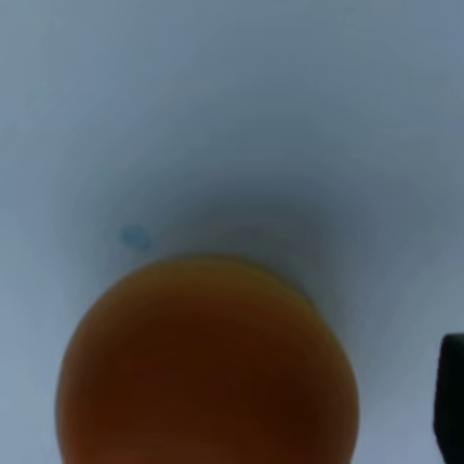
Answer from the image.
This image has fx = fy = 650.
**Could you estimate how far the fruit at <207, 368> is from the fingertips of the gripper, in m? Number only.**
0.012

